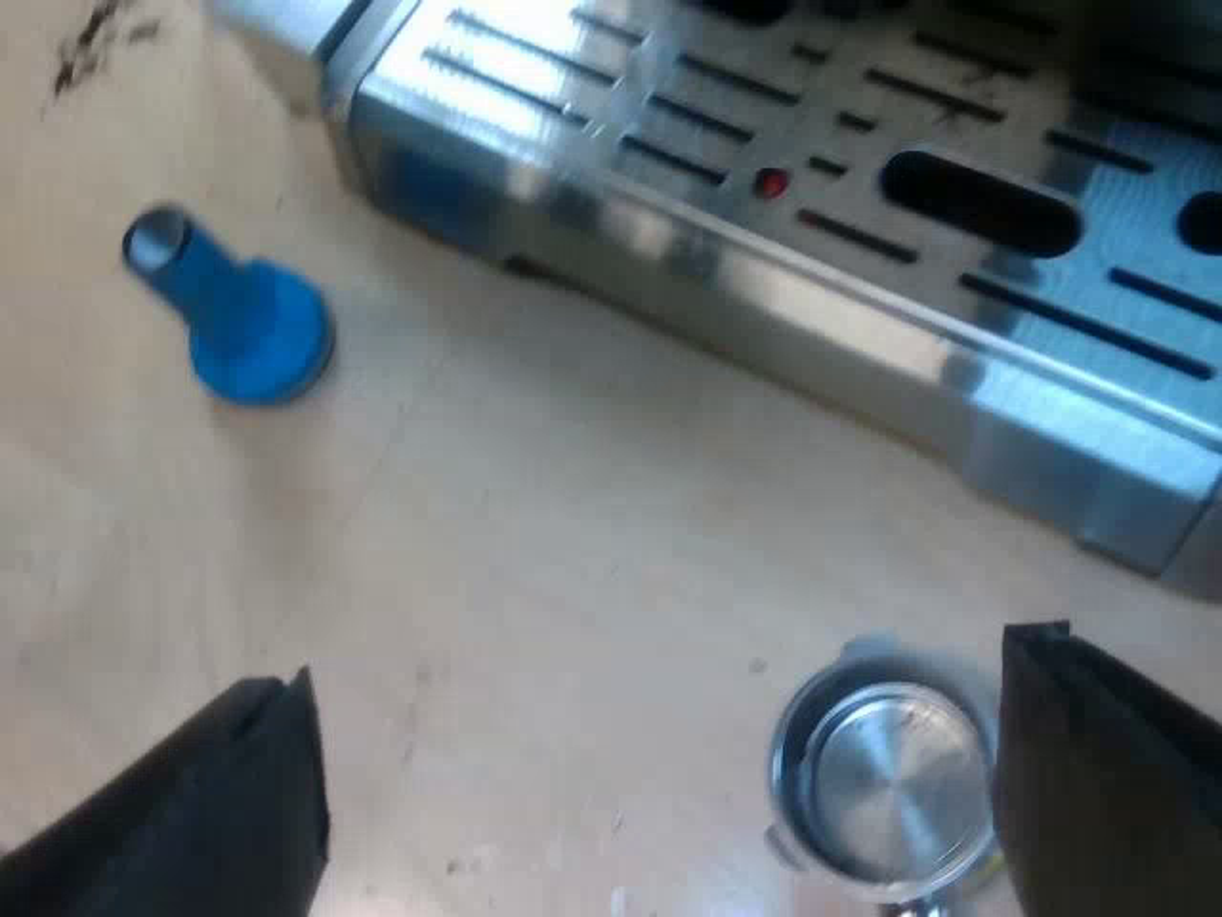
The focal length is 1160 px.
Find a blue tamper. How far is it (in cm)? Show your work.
Position in the image: (239, 325)
Edge pixels: (123, 260), (321, 371)
Apparent span = sqrt((321 - 123)**2 + (371 - 260)**2) = 227 px
True span ~ 7.4 cm
Distance from the camera = focal length * true span / apparent span = 1160 * 7.4 / 227 = 37.8 cm
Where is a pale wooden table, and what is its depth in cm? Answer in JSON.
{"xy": [535, 554], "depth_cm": 37.3}
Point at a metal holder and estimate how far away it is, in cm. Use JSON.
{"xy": [884, 774], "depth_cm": 31.2}
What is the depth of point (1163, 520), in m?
0.289
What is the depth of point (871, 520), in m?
0.353
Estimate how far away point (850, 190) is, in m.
0.331
